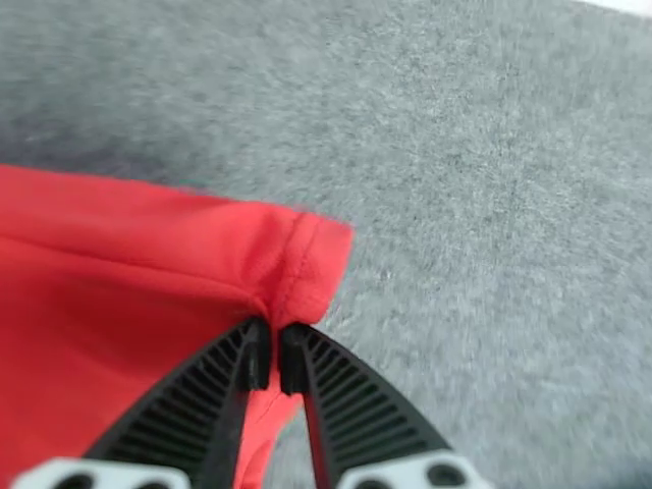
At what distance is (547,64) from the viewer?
0.343m

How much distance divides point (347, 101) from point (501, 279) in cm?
15.9

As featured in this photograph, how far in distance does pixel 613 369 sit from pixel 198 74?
1.103ft

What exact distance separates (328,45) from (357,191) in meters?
0.111

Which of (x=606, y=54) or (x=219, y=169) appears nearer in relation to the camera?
(x=219, y=169)

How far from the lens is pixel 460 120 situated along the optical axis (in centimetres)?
32.7

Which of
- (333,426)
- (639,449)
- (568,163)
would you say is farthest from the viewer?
(568,163)

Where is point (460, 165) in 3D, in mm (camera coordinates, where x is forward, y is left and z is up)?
(319, -97, 50)

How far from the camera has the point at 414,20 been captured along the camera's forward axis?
1.122 feet

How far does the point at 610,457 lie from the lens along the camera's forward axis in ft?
0.927

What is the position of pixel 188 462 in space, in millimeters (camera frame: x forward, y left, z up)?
(81, 23, -39)

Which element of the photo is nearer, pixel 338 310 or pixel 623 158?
pixel 338 310

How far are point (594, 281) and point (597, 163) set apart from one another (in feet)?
0.280

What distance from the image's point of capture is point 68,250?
0.159 meters

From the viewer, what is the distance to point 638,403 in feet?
0.955

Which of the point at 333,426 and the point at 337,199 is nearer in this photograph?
the point at 333,426

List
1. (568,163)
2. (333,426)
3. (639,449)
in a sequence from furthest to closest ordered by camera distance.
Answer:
1. (568,163)
2. (639,449)
3. (333,426)

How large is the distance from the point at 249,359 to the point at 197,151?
22.3cm

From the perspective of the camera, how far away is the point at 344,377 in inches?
4.08

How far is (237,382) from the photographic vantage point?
10.5cm

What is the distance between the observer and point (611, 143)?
0.332 metres

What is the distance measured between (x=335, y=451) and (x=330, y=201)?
23.2cm

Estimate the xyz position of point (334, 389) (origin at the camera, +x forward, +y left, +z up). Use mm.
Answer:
(99, -3, -32)
